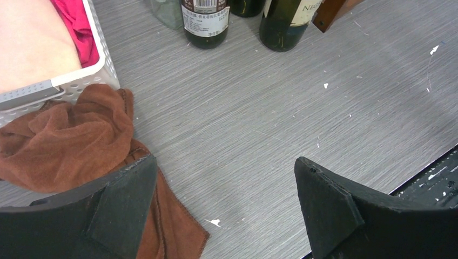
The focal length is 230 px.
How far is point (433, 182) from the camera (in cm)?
35.4
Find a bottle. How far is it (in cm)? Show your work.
Position in the image: (206, 13)
Opposite edges: (183, 24), (228, 24)
Span in pixels = 228 - 183 = 45 px
True span: about 6.6 cm
Depth = focal length * true span / span in pixels = 230 * 6.6 / 45 = 33.7 cm
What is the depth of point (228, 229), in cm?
31.5
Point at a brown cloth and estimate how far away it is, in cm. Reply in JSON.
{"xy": [67, 143], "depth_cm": 26.4}
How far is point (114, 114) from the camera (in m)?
0.296
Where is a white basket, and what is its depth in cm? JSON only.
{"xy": [21, 101], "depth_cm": 27.4}
